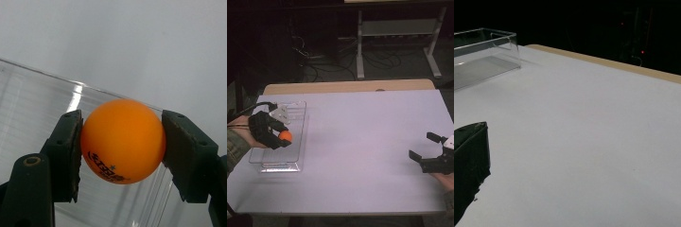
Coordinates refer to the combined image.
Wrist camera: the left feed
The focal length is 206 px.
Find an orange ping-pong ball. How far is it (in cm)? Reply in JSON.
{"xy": [123, 141], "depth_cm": 7.3}
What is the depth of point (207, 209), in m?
0.231
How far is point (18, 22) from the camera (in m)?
0.290
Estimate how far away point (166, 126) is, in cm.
8.7
